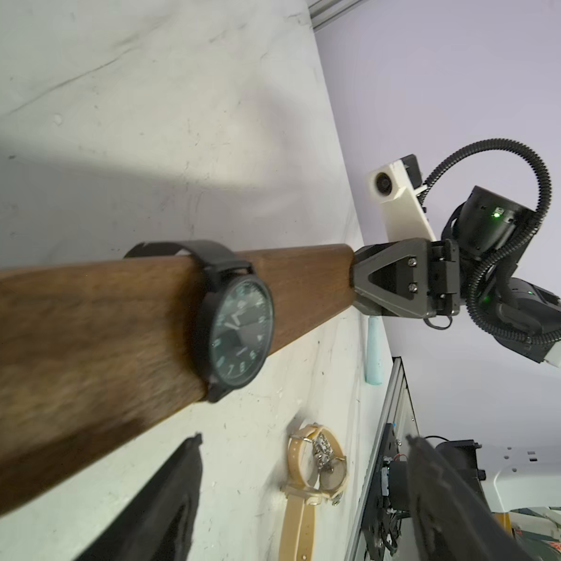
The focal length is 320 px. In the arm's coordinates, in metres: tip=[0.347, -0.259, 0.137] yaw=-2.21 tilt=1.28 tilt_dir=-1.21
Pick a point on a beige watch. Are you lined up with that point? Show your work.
Beige watch: at (318, 462)
Going straight down, the gripper lands at: (84, 453)
Offset right in the image ≈ 0.243 m
Offset up in the image ≈ -0.011 m
Image right, in the arm's axes = (cos(yaw), sin(yaw)) = (cos(-2.21), sin(-2.21)) = (-0.597, -0.803)
Image up, in the arm's axes = (-sin(yaw), cos(yaw)) = (0.803, -0.597)
Move = offset right · image right + offset up · image up = 0.243 · (-0.597, -0.803) + (-0.011) · (0.803, -0.597) = (-0.154, -0.189) m
New position = tip + move = (0.347, -0.259) + (-0.154, -0.189) = (0.193, -0.448) m
Length of the move = √((-0.154)² + (-0.189)²) = 0.244 m
Lined up (within 0.02 m)? 0.244 ≥ 0.02, so no
